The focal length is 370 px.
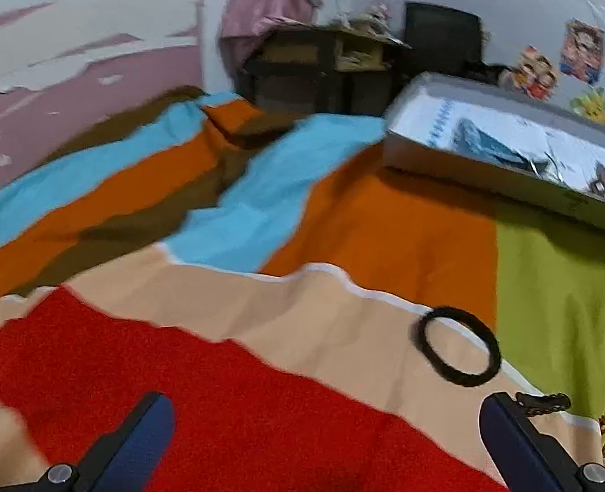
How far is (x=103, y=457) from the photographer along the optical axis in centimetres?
6.7

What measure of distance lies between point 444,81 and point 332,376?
45.1cm

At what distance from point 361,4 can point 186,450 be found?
2347 millimetres

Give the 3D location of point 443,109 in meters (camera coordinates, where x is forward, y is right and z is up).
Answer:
(0.429, 0.177, 0.182)

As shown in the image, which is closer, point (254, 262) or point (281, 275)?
point (281, 275)

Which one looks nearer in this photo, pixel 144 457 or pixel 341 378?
pixel 144 457

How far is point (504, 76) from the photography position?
1.709m

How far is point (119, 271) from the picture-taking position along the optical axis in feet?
0.884

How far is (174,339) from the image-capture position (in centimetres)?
20.7

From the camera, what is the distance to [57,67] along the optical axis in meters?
0.607

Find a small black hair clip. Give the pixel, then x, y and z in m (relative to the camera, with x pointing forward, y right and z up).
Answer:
[543,403], at (0.173, 0.146, -0.092)

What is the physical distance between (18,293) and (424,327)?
0.441 m

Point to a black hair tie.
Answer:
[459,348]

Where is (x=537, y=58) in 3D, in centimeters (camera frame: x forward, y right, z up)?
(156.5, 127.3, 110.6)

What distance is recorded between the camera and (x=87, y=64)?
26.59 inches

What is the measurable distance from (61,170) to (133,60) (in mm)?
387

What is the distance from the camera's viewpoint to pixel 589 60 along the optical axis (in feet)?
4.595

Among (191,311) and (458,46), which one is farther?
(458,46)

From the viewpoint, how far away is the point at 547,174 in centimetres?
30.9
